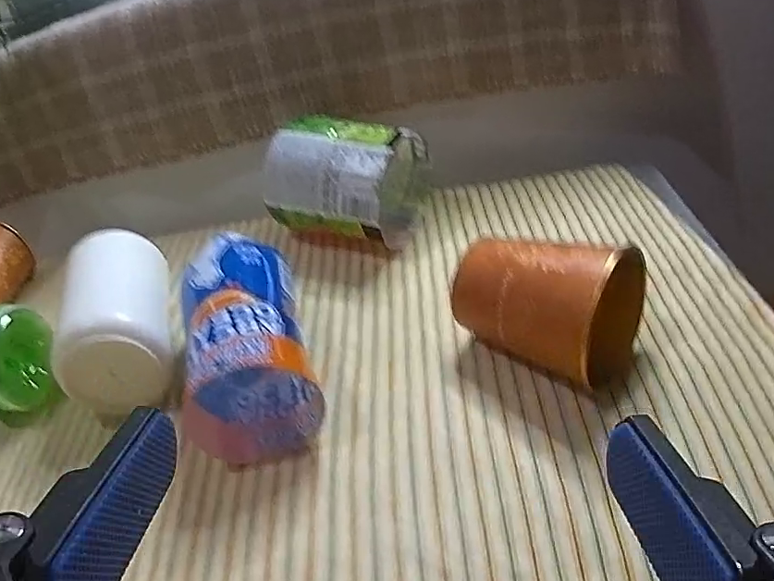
For the orange cup at (564, 308), the width is 59 mm.
From the viewpoint of this photo, the orange cup at (564, 308) is 241 mm away.
